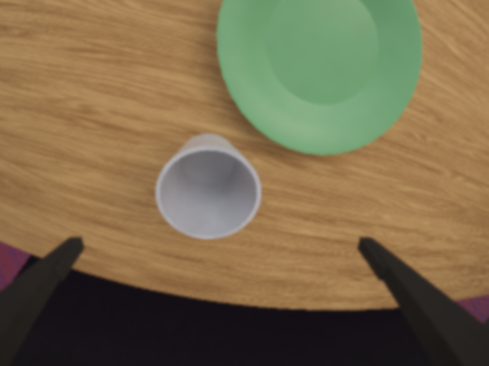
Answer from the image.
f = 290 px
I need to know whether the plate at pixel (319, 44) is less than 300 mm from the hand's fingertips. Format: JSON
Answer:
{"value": true}
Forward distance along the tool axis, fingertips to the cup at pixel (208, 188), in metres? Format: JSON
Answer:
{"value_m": 0.187}
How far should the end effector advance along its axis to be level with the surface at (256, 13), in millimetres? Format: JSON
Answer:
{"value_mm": 179}
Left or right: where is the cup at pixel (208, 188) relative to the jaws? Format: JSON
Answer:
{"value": "left"}
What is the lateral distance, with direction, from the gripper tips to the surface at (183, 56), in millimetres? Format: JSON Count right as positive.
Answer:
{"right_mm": -35}
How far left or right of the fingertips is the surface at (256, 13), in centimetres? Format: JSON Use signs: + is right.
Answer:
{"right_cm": 3.3}
